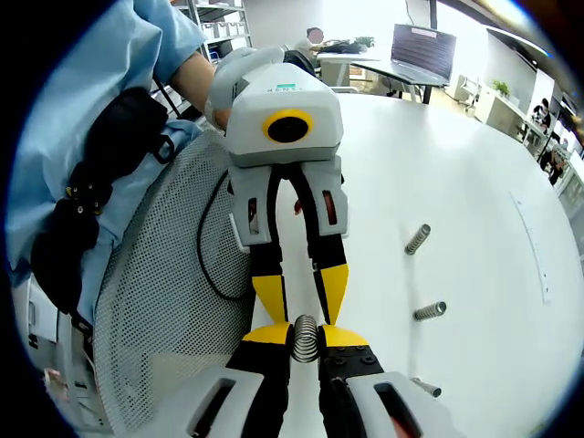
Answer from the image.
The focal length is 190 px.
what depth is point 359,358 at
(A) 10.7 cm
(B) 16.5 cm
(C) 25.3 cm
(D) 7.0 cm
D
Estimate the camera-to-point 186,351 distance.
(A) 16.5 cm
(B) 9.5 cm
A
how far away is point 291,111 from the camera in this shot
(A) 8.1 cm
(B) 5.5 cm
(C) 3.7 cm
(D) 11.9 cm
A
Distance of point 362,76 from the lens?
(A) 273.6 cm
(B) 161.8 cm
A
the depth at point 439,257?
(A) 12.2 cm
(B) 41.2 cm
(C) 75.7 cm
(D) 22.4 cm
D
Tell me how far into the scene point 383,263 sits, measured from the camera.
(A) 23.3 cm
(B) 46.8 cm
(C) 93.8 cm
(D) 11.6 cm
A
